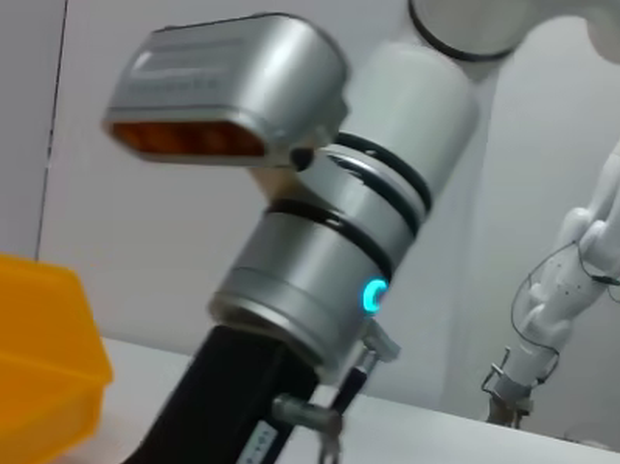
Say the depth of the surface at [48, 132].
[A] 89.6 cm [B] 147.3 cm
A
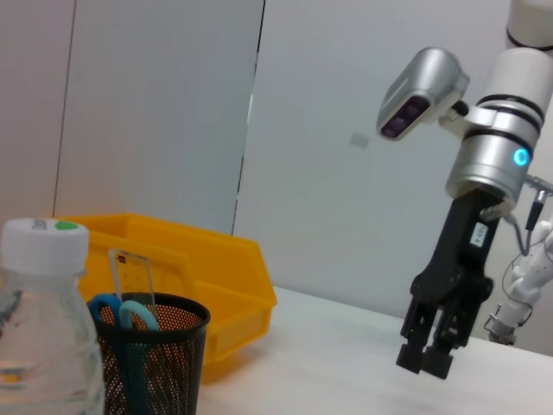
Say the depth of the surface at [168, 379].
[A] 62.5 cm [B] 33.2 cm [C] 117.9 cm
B
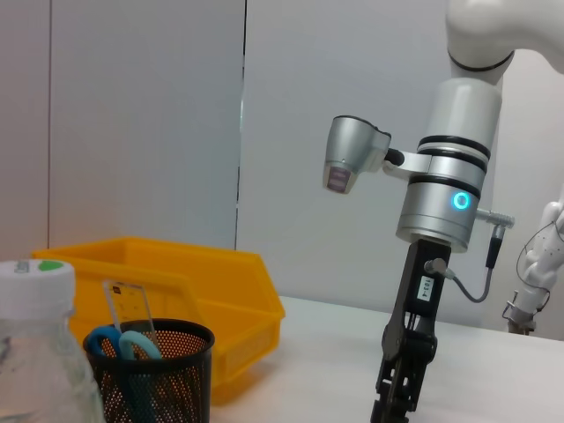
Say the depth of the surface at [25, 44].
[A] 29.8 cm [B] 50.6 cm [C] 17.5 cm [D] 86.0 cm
B
